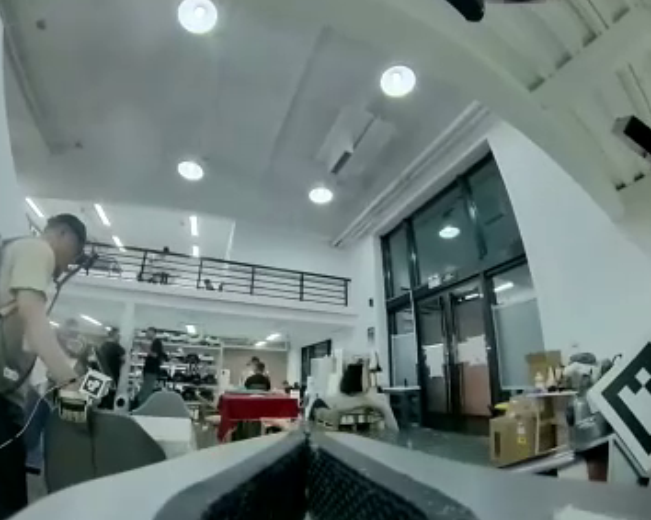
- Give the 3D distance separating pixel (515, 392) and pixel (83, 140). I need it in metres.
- 9.348 metres
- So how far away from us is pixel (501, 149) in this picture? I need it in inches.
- 153.1 inches
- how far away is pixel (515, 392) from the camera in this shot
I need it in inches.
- 127.0 inches
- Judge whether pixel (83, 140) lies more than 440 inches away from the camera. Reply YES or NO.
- NO
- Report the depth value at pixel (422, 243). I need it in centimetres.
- 589.4 centimetres
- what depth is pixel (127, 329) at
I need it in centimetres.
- 470.6 centimetres
